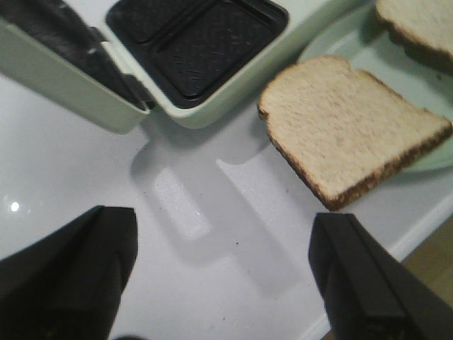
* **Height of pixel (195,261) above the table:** 0 centimetres
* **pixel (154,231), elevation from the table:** 0 centimetres
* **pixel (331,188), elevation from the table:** 4 centimetres
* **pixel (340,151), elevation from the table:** 4 centimetres
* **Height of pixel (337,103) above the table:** 3 centimetres
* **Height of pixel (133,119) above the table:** 10 centimetres
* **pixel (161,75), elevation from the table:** 6 centimetres
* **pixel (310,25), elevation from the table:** 4 centimetres
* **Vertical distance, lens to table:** 28 centimetres
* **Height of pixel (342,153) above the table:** 4 centimetres
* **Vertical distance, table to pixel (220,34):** 5 centimetres
